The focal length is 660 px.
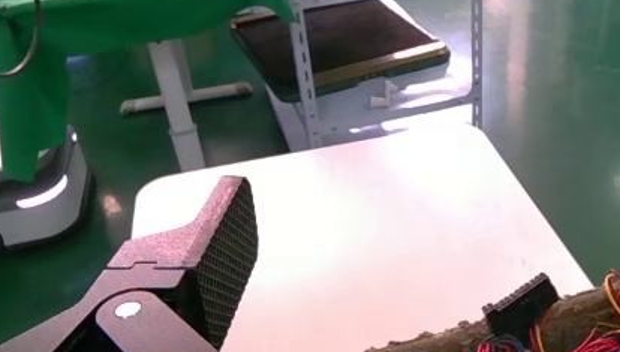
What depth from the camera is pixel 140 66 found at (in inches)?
107.69

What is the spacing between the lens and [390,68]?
1594 mm

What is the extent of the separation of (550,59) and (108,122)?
157.6cm

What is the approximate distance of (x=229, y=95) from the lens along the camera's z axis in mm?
2263

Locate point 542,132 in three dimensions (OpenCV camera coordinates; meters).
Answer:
(0.706, -0.132, 1.898)

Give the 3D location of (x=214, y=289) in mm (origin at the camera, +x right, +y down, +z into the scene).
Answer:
(-17, 21, 124)

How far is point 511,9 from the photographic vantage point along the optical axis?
266.2 cm

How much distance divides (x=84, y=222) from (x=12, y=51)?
77.3 centimetres

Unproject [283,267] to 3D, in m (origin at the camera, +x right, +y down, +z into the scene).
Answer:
(-0.028, 0.110, 0.813)

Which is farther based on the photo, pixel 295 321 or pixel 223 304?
pixel 295 321

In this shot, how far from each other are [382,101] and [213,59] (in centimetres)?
113.1

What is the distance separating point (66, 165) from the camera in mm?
1889

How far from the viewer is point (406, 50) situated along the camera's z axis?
163.2cm

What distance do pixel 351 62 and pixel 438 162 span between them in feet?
2.341

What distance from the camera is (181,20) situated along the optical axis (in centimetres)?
127.4

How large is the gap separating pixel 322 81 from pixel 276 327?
2.959ft

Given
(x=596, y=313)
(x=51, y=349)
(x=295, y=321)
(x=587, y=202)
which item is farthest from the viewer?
(x=587, y=202)

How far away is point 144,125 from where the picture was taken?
2.357 m

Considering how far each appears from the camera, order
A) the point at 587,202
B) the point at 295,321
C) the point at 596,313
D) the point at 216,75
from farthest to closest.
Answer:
the point at 216,75 → the point at 587,202 → the point at 295,321 → the point at 596,313

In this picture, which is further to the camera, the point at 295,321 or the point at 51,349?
the point at 295,321

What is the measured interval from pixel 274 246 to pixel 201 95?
1473 millimetres

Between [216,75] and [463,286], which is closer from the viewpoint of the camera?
[463,286]

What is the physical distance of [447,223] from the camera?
0.838 meters
